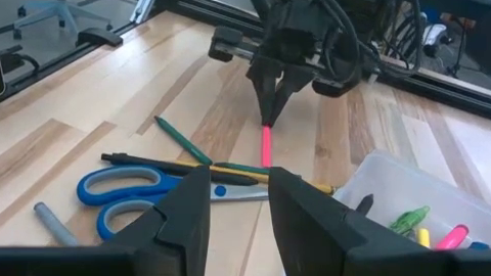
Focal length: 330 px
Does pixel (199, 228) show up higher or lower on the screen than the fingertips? Lower
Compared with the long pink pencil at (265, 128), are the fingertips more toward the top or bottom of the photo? Bottom
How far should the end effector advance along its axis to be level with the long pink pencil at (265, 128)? About 272 millimeters
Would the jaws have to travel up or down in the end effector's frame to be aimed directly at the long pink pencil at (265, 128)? Down
